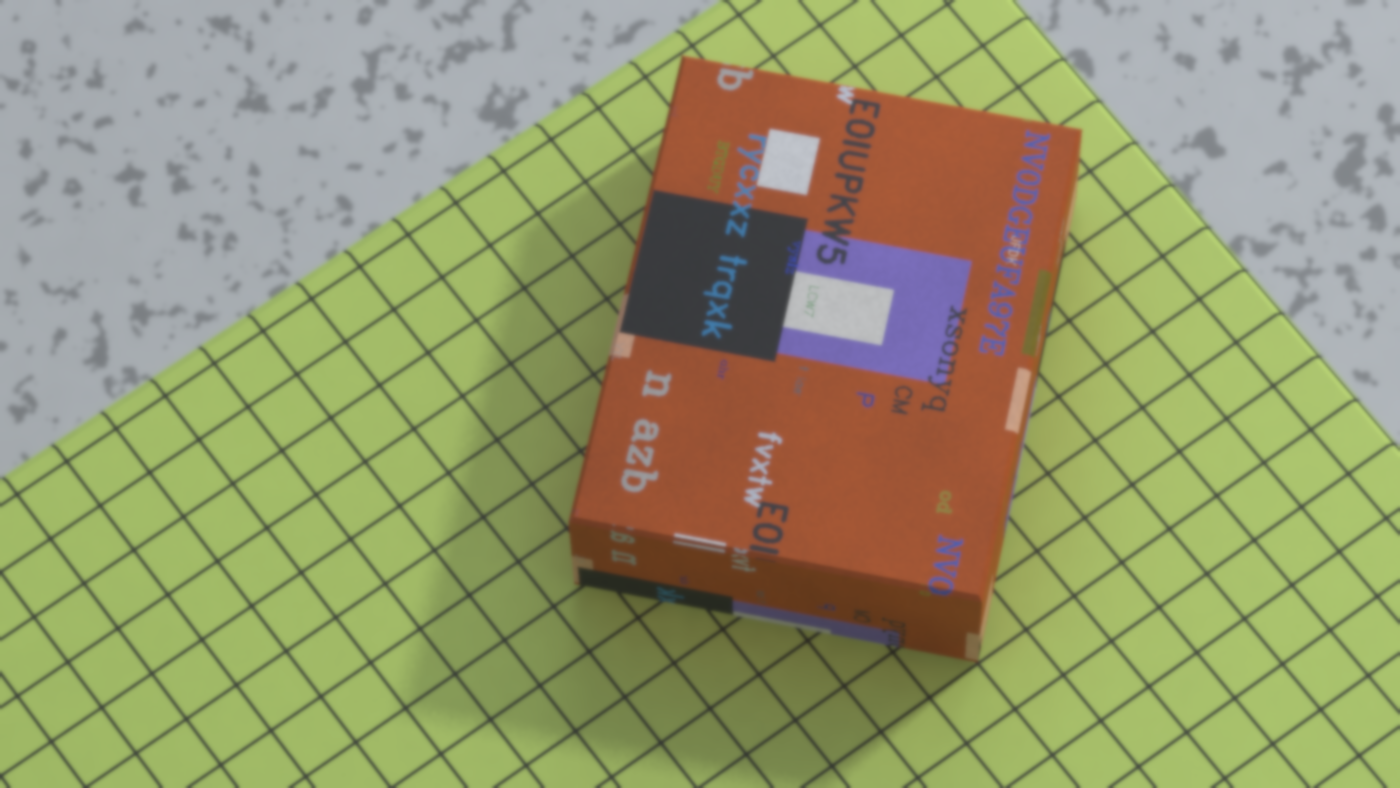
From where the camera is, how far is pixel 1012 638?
977 millimetres

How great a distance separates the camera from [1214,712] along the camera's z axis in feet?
3.186

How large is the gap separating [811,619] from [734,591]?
0.014 m

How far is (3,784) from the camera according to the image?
0.970m

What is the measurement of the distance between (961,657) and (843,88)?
9.5cm

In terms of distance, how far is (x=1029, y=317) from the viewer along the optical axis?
96.9 cm

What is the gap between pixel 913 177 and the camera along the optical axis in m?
0.980

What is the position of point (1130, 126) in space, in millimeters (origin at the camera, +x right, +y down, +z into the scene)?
(126, -78, 1775)

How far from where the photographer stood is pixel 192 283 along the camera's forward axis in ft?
5.773

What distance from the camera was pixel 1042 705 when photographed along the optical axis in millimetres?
972

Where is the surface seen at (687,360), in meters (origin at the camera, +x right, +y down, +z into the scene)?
(-0.002, -0.005, 0.967)

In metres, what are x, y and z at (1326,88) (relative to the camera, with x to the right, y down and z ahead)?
(0.184, -0.090, 1.779)

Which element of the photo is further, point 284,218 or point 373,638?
point 284,218

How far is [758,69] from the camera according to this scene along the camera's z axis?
989 mm

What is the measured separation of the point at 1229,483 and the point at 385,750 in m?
0.144

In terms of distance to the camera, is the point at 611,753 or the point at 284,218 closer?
the point at 611,753

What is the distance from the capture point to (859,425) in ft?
3.157

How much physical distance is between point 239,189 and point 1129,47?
26.4cm

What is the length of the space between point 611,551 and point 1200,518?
97mm

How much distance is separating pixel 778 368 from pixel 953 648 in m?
0.053
